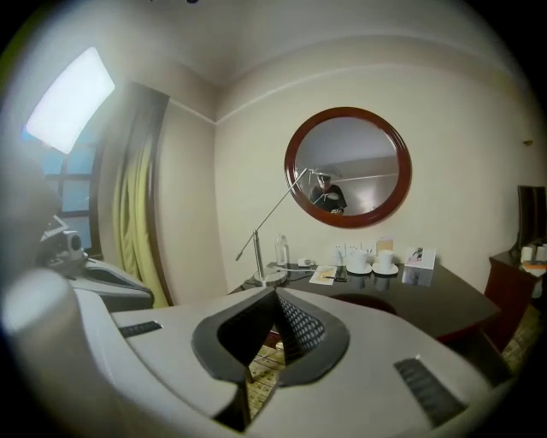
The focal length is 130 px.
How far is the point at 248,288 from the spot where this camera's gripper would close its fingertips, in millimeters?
588

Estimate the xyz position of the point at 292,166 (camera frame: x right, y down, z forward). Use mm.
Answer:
(141, -395, 834)

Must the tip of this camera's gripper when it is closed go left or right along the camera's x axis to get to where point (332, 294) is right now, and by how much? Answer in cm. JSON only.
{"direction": "right", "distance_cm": 26.0}

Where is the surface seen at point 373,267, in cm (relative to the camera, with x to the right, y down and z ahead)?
(56.3, 24.1, 59.2)

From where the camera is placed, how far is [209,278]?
3.524ft

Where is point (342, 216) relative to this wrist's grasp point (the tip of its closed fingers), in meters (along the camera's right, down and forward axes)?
(0.427, -0.096, 0.609)

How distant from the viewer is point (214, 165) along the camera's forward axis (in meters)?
1.181

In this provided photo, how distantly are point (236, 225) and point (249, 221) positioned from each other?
0.156 m

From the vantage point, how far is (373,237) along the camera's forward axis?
0.642 m

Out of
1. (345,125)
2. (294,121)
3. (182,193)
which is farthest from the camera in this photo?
(182,193)

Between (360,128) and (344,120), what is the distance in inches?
4.60

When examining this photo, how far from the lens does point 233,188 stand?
3.571 ft

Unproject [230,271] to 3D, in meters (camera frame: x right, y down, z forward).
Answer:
(-0.409, 0.466, 1.192)

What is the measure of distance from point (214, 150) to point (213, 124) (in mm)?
338

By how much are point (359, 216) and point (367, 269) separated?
11.76 inches

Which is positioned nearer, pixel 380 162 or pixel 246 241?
pixel 380 162

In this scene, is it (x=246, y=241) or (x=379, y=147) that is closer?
(x=379, y=147)

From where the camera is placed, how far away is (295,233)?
872mm

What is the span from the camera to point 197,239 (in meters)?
1.012

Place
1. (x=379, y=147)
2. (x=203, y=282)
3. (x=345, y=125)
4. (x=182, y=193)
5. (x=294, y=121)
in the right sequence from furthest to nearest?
(x=203, y=282), (x=182, y=193), (x=294, y=121), (x=345, y=125), (x=379, y=147)

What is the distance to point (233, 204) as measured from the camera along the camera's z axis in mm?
1100

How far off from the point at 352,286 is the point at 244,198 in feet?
3.115

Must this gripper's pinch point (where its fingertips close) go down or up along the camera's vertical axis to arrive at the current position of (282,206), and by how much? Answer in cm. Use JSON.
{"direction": "up", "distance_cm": 17.6}

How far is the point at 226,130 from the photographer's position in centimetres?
110.0

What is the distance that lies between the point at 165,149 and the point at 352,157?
4.405 feet

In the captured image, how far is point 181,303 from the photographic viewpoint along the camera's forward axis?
31.68 inches

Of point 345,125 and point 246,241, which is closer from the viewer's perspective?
point 345,125
